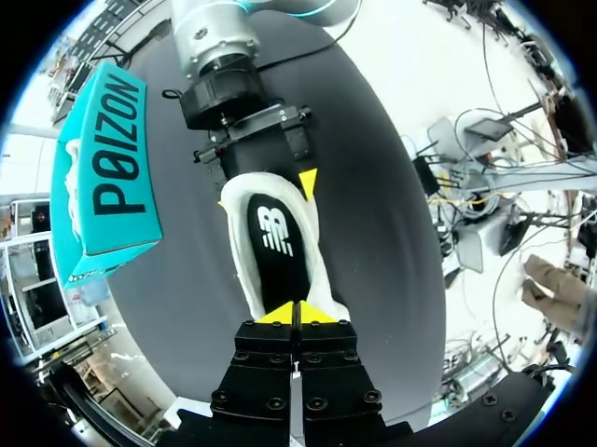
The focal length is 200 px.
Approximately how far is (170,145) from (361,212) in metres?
0.327

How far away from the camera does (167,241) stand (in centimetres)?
27.7

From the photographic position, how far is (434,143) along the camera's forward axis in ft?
2.394

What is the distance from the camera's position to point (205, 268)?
272 millimetres

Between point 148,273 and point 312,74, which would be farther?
point 148,273

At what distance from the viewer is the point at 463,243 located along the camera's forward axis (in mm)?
753

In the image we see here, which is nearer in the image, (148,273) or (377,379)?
(377,379)

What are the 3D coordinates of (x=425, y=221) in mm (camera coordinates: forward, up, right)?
(235, 10, 178)

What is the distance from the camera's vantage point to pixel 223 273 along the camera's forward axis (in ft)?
0.883

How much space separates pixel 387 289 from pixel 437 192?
841mm

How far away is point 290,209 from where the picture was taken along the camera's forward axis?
7.17 inches

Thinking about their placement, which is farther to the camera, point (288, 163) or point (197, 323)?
point (197, 323)

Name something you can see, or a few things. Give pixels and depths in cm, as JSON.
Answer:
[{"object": "black foam insole", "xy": [278, 252], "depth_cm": 21.9}]

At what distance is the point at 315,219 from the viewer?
0.780 feet

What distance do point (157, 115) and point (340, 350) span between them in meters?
0.451

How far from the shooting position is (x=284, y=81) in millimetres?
239

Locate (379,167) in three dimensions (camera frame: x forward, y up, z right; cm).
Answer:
(23.7, 8.1, 10.6)

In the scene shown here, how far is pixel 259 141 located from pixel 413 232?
247mm
